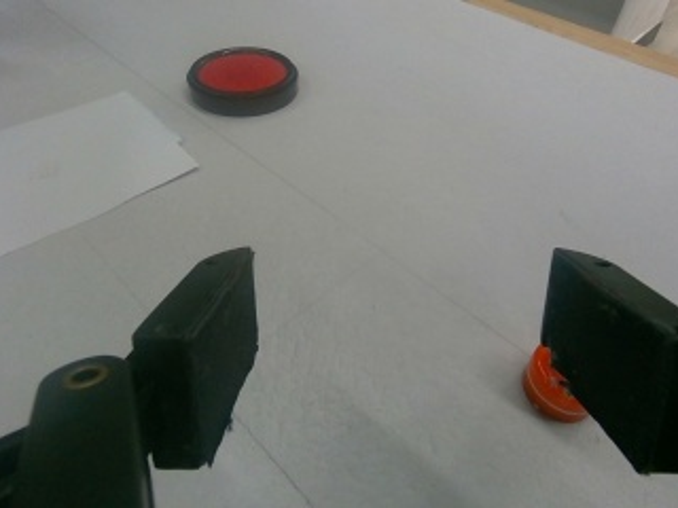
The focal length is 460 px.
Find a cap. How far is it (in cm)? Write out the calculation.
Position in the image: (545, 390)
Edge pixels: (530, 360), (567, 422)
Size in pixels = √((567 − 530)² + (422 − 360)²) = 72 px
Physical size ≈ 2.3 cm
Distance = focal length × physical size ÷ size in pixels = 460 × 2.3 ÷ 72 = 14.7 cm
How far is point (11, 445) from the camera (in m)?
0.058
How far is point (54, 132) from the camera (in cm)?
25.9
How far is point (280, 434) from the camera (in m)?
0.150
